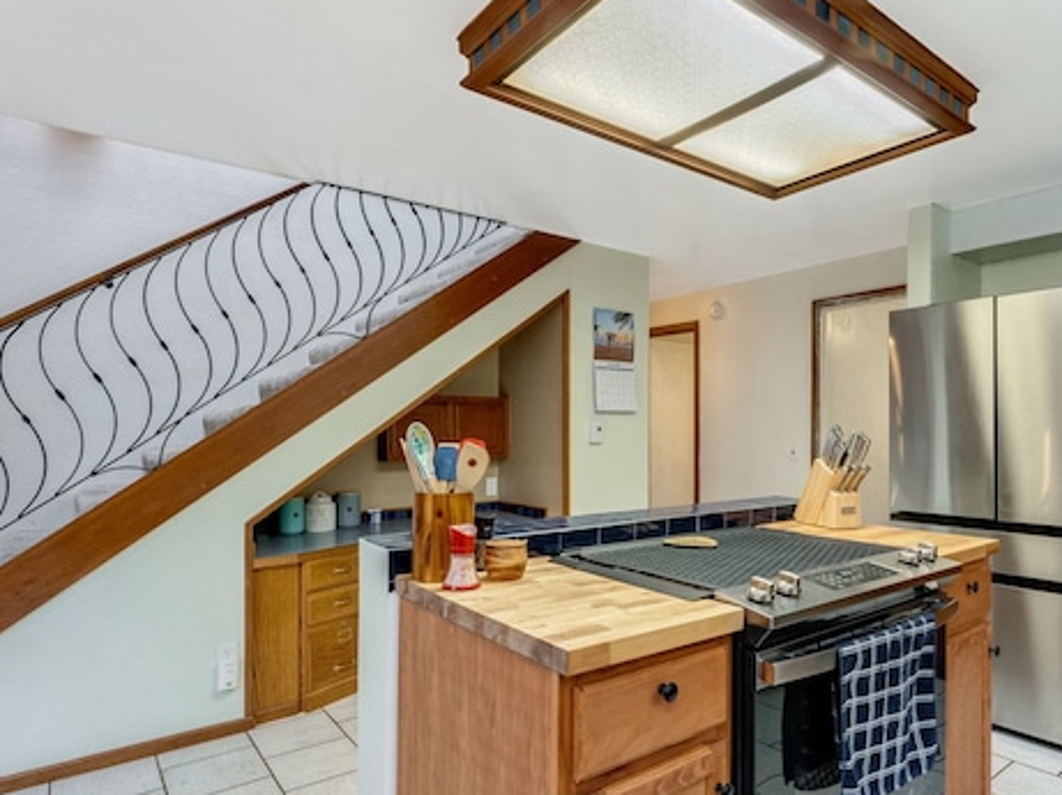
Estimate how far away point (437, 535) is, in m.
1.42
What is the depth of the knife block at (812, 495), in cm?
233.0
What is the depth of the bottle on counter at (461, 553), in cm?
136.1
